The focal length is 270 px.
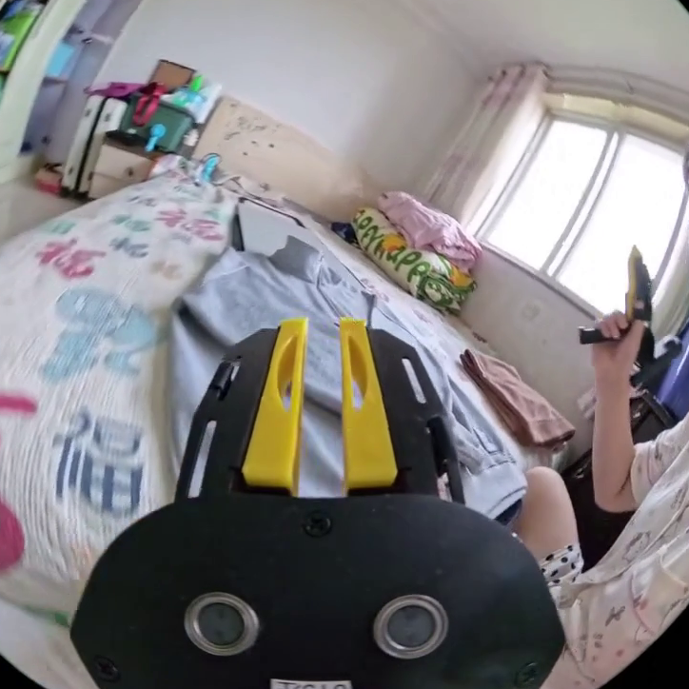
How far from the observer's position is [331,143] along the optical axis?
200.4 centimetres

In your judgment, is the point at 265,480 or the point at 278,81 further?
the point at 278,81

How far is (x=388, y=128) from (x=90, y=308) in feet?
9.219

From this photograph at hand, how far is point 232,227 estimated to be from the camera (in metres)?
0.881

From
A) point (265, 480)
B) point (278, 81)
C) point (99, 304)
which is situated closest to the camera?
point (265, 480)

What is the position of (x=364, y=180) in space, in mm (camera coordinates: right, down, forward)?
(215, -1582, 2301)

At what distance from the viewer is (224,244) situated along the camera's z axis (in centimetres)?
71.8

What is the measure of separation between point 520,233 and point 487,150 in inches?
30.81

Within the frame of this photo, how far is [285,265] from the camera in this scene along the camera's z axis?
718 mm

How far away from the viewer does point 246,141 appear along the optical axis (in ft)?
5.583

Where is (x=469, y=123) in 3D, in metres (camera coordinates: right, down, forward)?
(1.297, -2.113, 1.910)

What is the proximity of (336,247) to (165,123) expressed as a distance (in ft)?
5.243

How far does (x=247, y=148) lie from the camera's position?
5.707ft

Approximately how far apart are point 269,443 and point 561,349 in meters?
1.855

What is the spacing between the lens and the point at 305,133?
6.141 feet

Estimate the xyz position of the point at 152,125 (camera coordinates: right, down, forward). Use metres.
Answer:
(-1.346, -1.527, 1.163)

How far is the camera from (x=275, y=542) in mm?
47

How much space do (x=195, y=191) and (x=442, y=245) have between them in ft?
4.993

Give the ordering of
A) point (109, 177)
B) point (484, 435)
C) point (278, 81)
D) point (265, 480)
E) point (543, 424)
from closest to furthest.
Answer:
point (265, 480) < point (484, 435) < point (543, 424) < point (109, 177) < point (278, 81)

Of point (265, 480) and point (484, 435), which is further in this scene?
point (484, 435)

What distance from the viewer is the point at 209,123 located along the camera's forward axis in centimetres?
150.0

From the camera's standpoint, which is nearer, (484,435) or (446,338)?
(484,435)

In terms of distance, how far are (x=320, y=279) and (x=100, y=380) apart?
632 millimetres
